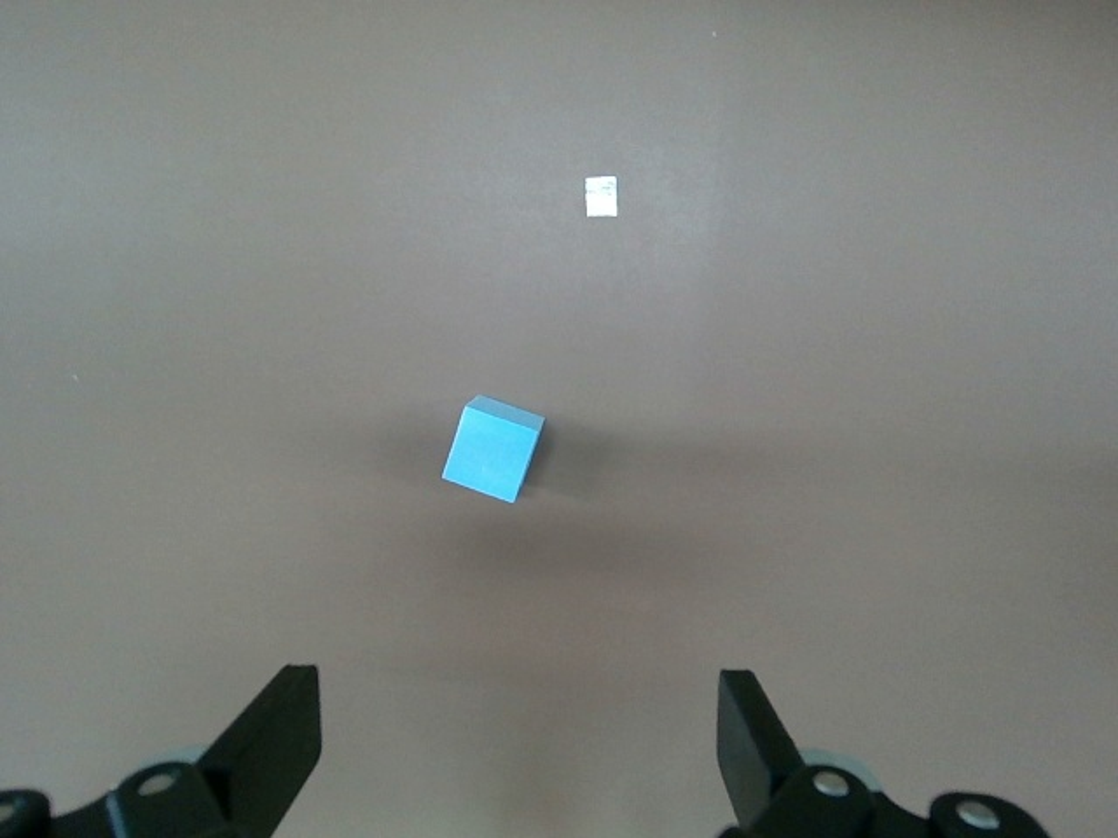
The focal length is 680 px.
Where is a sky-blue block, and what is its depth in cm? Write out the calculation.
Pixel: (498, 435)
Opposite edges: (477, 491), (507, 405)
Apparent size = sqrt((507 - 477)^2 + (491 - 405)^2) = 91 px
True size ≈ 7.1 cm
Depth = focal length * true size / apparent size = 680 * 7.1 / 91 = 53.1 cm
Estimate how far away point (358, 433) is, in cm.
57.4
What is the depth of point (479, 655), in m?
0.613
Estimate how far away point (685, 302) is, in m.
0.538
